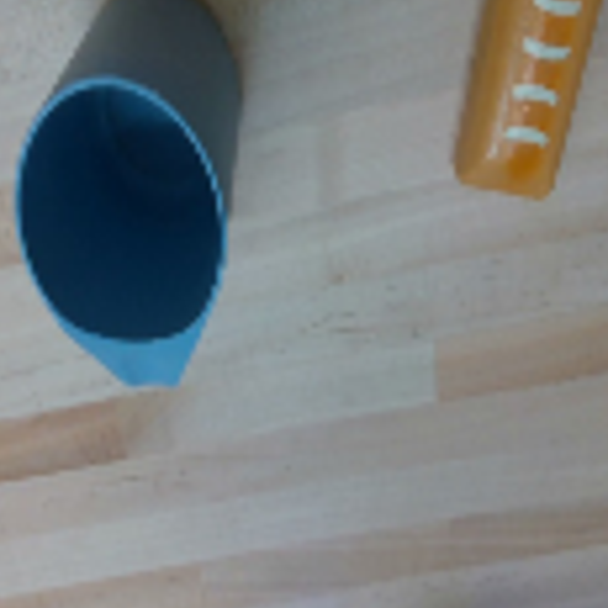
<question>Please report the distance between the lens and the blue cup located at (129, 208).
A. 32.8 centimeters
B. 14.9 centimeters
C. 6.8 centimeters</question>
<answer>A</answer>
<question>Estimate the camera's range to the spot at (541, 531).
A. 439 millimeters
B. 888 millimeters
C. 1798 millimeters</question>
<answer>A</answer>
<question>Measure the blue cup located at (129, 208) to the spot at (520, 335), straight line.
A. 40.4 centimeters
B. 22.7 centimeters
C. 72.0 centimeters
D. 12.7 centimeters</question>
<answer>B</answer>
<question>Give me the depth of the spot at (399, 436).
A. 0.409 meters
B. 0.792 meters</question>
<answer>A</answer>
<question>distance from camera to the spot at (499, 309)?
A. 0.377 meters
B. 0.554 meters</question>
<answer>A</answer>
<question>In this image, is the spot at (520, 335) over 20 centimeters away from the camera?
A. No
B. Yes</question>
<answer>B</answer>
